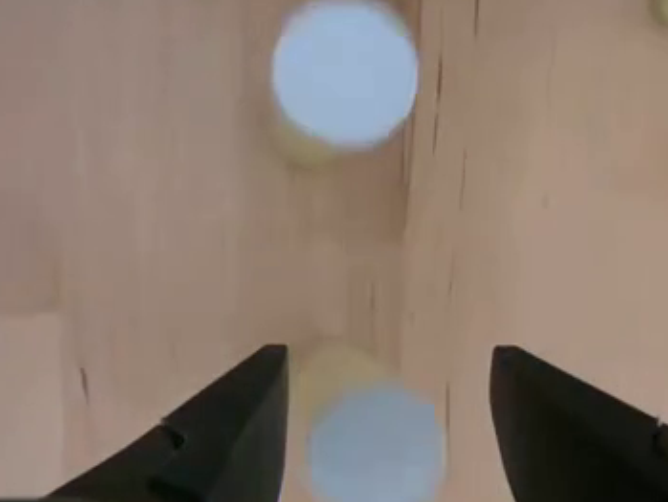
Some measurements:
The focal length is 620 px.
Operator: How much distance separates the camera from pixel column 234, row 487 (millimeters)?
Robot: 68 mm
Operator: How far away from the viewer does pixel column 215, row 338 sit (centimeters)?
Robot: 17.1 cm
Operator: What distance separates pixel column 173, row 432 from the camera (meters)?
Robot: 0.071 m
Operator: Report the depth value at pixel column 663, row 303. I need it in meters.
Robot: 0.189 m
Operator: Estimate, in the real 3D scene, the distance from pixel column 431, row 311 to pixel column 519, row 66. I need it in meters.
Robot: 0.076 m
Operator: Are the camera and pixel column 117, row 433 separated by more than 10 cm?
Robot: yes
